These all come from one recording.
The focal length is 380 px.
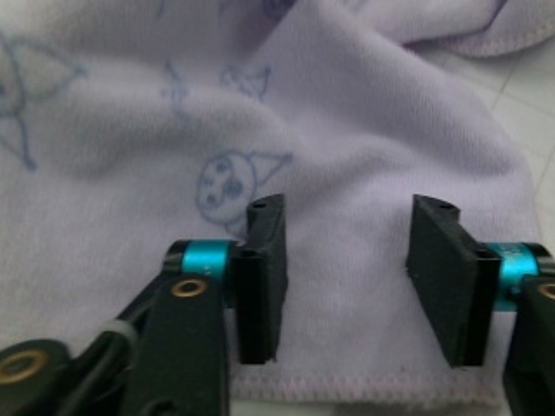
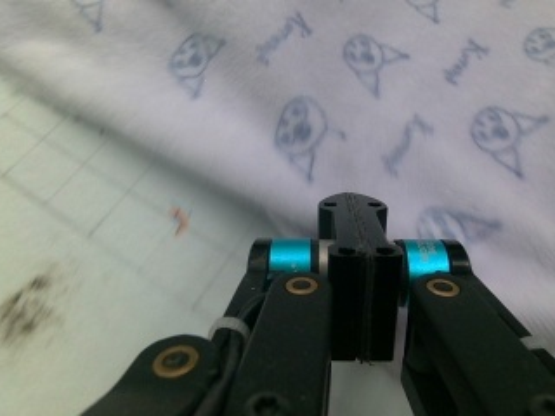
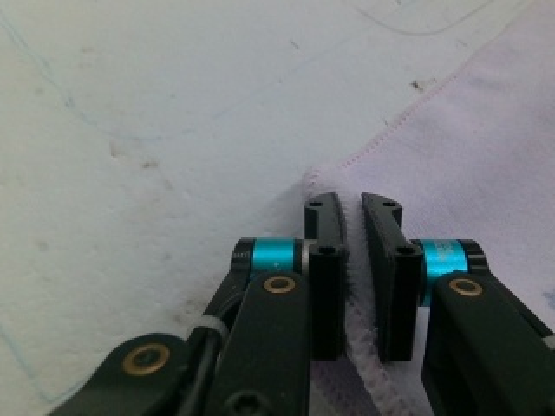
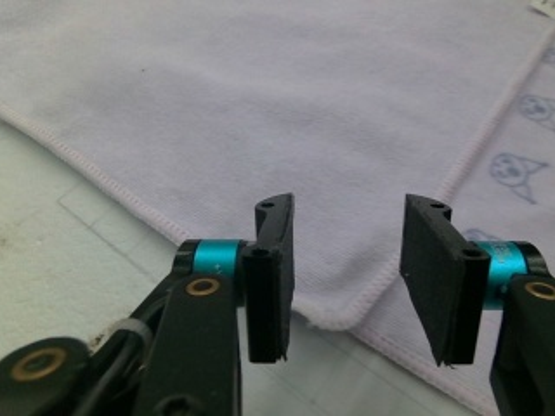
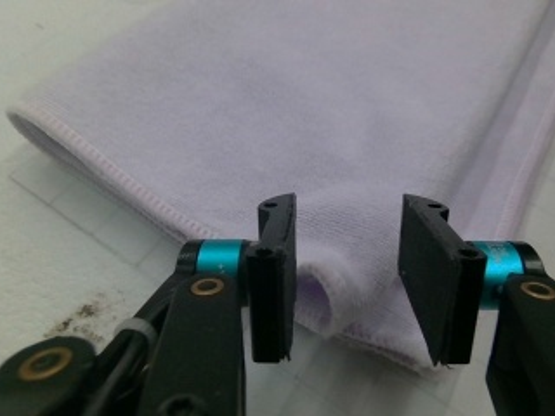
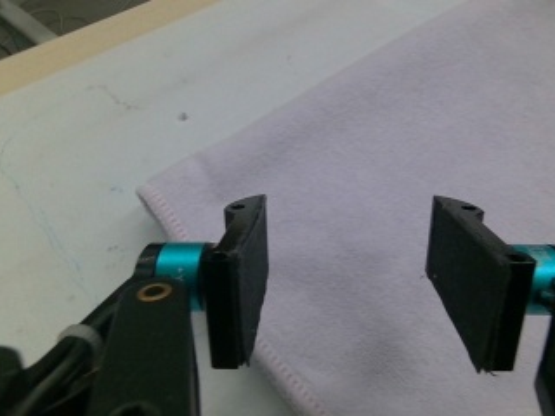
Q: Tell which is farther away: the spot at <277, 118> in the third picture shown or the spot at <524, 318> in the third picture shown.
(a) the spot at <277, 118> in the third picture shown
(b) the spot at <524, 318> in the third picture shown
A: a
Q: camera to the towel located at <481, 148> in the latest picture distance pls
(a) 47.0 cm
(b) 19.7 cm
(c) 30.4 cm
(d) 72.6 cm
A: b
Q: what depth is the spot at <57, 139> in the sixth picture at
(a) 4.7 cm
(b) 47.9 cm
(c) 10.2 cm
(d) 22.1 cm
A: d
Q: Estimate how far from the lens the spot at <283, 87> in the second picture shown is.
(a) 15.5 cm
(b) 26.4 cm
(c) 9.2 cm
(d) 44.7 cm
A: a
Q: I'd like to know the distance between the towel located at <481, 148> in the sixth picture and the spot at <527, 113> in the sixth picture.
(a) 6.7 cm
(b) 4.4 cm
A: b
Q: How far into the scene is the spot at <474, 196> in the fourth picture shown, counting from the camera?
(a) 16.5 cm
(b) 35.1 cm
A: a
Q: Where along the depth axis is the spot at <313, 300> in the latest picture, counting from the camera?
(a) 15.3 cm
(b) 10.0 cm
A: a
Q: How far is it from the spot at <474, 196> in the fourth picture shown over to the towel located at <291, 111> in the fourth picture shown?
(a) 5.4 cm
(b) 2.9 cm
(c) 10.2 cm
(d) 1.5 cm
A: c
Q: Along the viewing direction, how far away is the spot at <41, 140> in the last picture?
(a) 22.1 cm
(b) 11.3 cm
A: a
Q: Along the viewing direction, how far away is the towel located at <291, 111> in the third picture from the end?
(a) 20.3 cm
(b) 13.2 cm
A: a
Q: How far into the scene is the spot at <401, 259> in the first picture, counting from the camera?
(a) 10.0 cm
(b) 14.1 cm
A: a
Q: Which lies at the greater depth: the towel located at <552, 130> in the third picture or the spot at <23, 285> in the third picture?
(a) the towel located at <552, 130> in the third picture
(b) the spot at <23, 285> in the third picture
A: a
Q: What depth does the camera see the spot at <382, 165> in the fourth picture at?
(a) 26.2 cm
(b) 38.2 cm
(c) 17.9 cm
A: c
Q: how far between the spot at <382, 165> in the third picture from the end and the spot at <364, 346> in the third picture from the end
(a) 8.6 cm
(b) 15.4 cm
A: a
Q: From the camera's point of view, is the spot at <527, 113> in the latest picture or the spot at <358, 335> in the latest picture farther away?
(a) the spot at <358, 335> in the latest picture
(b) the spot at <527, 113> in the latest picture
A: b
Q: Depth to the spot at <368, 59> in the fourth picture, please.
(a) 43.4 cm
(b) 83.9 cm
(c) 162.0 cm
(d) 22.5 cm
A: d
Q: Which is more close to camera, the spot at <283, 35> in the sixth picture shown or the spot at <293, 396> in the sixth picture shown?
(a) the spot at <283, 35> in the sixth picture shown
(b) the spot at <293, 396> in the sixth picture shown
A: b
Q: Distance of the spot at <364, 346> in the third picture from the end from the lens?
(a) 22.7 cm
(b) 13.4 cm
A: b
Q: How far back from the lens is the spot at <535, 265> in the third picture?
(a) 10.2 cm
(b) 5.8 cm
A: a
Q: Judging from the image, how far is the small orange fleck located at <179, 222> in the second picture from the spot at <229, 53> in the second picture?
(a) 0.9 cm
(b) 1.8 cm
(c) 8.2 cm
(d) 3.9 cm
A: c
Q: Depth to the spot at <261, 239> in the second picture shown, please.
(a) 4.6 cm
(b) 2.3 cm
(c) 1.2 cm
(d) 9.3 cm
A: d
